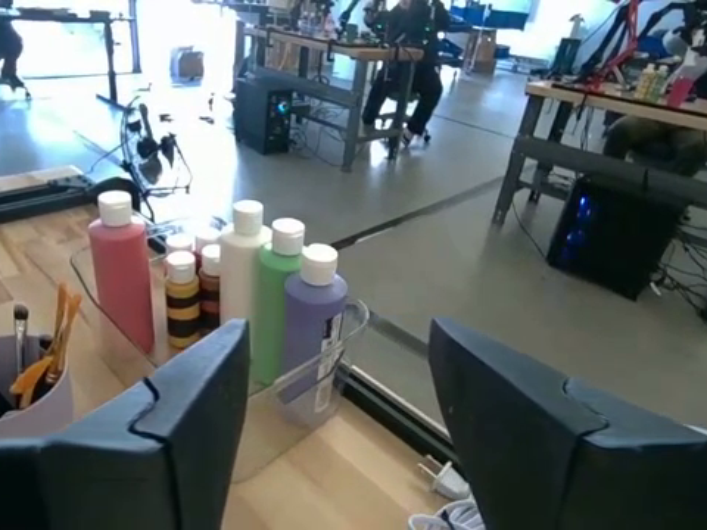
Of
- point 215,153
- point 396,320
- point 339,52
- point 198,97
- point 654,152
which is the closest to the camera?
point 396,320

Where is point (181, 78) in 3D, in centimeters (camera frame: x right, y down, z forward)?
(-181.4, -197.0, 484.3)

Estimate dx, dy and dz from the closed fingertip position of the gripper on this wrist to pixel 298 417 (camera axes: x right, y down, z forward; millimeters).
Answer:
(-45, 108, 280)

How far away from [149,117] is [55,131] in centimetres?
132.7

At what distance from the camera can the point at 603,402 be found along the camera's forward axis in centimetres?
7.1

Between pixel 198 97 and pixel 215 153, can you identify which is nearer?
pixel 215 153

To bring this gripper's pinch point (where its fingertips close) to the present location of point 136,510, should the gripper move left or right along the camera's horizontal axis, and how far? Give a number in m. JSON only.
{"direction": "left", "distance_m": 0.023}

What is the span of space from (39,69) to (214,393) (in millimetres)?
5100

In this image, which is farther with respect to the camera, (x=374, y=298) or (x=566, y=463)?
(x=374, y=298)

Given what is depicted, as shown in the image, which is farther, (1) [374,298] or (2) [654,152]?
(2) [654,152]

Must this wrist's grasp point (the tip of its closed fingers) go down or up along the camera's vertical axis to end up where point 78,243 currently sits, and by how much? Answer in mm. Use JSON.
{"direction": "up", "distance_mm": 48}

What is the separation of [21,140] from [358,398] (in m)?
3.501

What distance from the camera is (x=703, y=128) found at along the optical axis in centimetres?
212.4

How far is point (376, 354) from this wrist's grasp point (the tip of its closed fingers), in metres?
1.714

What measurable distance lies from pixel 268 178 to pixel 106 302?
2.745 metres

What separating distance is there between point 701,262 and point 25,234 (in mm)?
3334

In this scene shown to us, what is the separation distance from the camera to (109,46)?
153.14 inches

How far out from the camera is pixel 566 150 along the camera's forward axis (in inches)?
100.93

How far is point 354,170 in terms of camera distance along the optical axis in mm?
3445

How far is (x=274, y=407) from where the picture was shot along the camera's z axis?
1.146ft

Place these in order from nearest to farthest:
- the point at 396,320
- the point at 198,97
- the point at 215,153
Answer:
1. the point at 396,320
2. the point at 215,153
3. the point at 198,97

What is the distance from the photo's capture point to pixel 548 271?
2.580 meters

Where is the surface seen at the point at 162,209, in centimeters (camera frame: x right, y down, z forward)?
(-103.7, -30.0, 249.1)

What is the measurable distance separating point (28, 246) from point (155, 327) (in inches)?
10.20

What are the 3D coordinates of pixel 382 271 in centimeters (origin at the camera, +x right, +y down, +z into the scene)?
(13.0, 3.1, 231.4)

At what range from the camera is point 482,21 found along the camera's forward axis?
4.676 metres

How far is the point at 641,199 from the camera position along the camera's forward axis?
2342 mm
